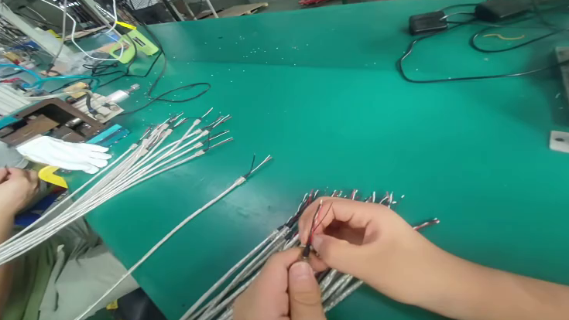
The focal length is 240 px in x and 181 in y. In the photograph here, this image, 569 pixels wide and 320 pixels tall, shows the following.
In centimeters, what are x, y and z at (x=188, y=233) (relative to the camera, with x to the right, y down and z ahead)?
(-12.3, 11.9, 34.3)

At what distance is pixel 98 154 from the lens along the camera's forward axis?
52.5cm

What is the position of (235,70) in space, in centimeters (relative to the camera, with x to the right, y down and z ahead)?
(-14.3, -34.6, 65.6)

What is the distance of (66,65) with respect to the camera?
108.0 centimetres

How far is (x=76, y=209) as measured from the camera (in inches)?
16.65

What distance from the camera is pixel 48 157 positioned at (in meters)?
0.477

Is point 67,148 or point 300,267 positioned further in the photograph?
point 67,148

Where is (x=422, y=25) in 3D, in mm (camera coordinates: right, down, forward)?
(333, -430, 509)

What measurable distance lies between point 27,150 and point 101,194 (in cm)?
22.2

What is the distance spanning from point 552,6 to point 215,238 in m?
0.866

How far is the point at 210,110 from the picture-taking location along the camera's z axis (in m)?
0.533

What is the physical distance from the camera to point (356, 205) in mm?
215

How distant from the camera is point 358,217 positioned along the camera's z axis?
211 mm

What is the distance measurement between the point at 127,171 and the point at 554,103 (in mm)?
689

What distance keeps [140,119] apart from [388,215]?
63.2 centimetres

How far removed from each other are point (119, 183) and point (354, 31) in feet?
2.510

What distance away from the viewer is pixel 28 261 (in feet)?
2.071

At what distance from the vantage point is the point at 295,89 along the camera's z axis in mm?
481

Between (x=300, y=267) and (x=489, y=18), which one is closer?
(x=300, y=267)

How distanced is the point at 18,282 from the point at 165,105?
0.554m
